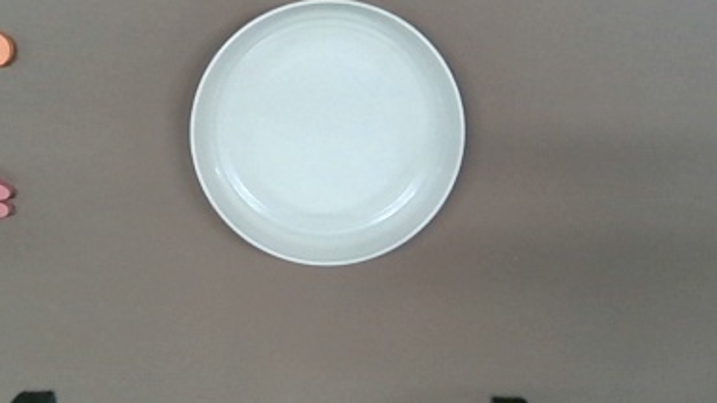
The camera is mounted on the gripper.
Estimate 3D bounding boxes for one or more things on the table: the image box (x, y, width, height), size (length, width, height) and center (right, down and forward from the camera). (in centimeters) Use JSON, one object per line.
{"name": "white plate", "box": [191, 0, 274, 265], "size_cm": [19.5, 19.3, 1.9], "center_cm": [-2.2, -4.9, 54.3]}

